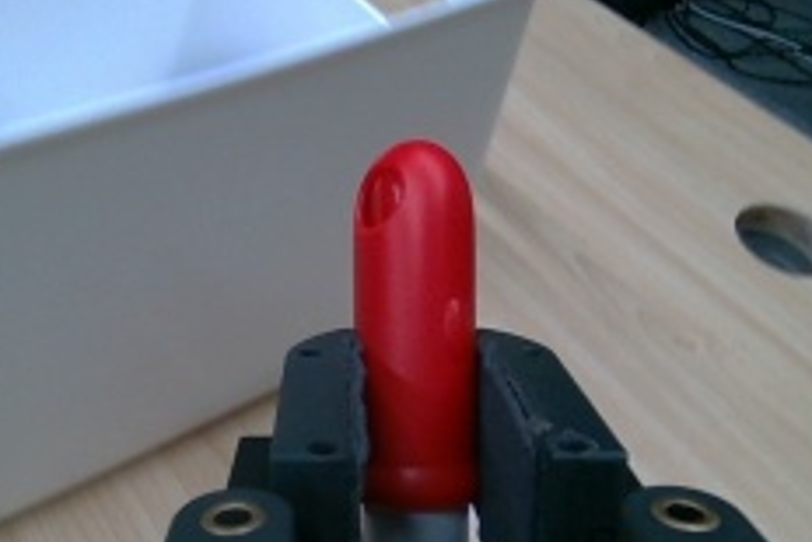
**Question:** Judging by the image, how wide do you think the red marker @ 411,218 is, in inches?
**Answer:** About 0.6 inches

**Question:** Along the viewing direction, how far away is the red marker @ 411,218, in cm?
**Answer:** About 9.4 centimeters

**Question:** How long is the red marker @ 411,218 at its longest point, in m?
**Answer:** About 0.046 meters

